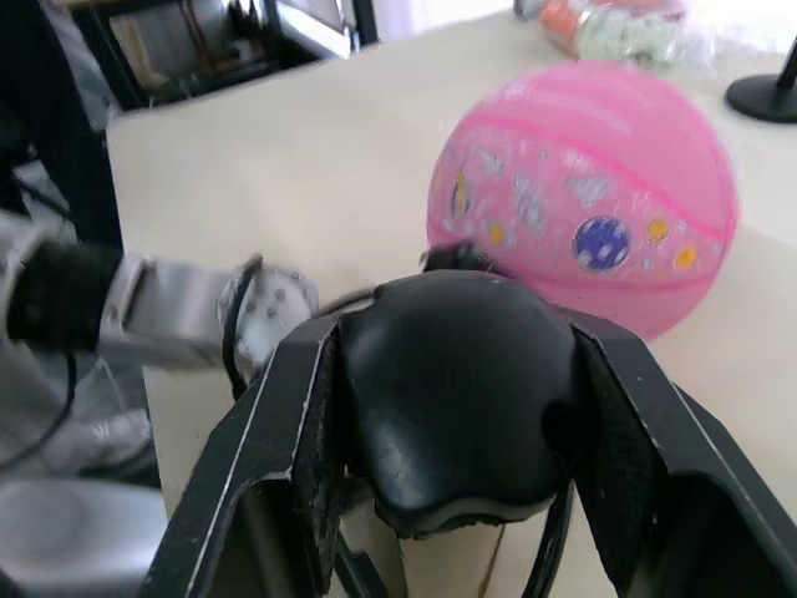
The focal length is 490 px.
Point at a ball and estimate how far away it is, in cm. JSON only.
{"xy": [585, 175], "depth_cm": 23.0}
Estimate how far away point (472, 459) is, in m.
0.07
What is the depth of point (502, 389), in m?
0.07
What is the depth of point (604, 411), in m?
0.07
